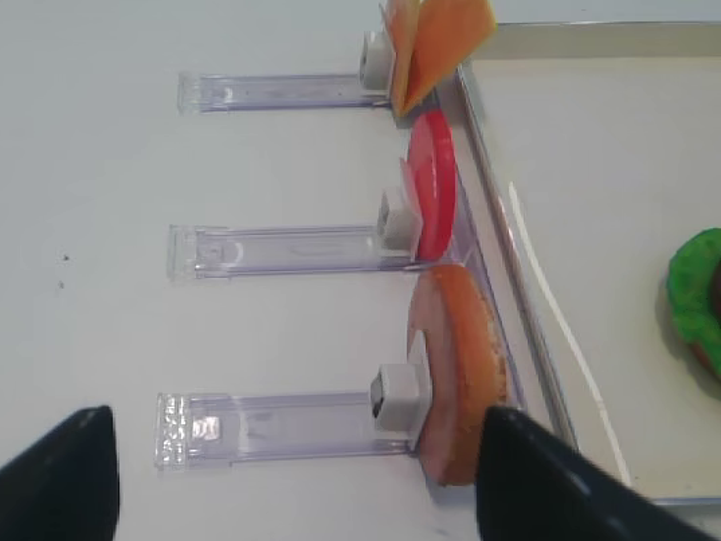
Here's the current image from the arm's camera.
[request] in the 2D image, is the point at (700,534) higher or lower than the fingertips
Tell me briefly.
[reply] The point at (700,534) is lower in the 2D image.
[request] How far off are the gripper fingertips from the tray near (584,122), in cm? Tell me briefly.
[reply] Distance is 40.0 centimetres.
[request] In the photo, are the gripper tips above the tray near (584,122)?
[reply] No.
